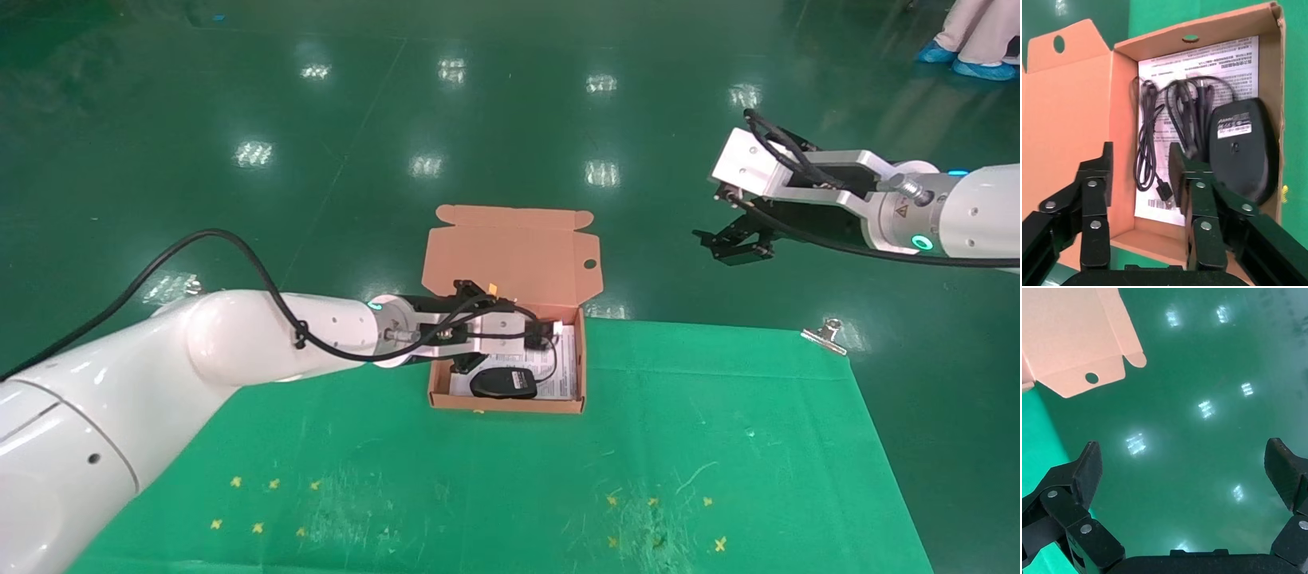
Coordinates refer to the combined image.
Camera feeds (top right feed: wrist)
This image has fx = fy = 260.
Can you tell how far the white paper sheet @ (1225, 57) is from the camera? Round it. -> about 28cm
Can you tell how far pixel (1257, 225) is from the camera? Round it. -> about 10cm
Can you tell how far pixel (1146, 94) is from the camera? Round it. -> about 32cm
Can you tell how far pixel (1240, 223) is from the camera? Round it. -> about 11cm
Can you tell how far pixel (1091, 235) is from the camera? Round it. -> about 9cm
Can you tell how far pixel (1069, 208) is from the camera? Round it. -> about 11cm
